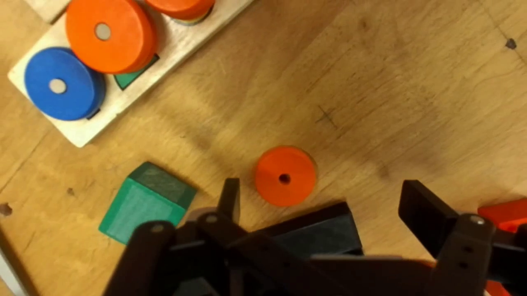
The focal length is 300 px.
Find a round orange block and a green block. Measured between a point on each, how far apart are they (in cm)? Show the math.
Round orange block: at (285, 164), depth ≈ 16.7 cm
Green block: at (143, 206), depth ≈ 16.0 cm
Gap across the image ≈ 7.9 cm
Depth gap = 16.7 − 16.0 = 0.7 cm
Total distance = √(gap across the image² + depth gap²) = √(7.9² + 0.7²) = 7.9 cm
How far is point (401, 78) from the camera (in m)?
0.16
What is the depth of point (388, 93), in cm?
16.6
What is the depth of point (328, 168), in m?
0.18
